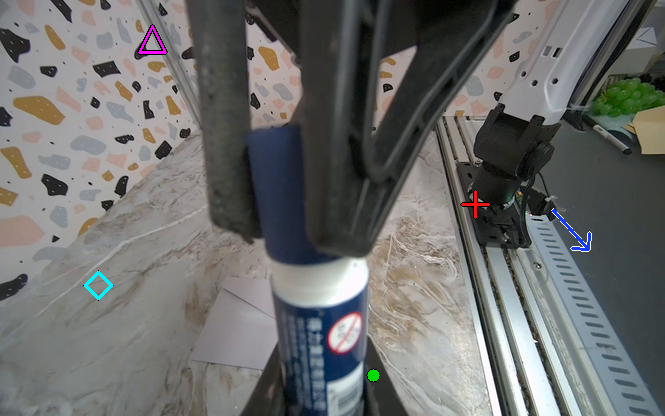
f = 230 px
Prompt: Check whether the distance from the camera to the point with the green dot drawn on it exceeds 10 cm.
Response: no

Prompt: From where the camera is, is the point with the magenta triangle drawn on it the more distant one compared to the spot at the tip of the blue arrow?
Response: yes

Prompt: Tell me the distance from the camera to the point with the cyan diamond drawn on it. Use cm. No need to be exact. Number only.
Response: 38

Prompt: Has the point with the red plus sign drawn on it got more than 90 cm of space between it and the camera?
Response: no

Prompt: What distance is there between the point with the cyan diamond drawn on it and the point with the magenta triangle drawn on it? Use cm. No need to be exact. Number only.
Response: 58

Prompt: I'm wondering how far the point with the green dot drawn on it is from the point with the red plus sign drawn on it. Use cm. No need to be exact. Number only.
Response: 41

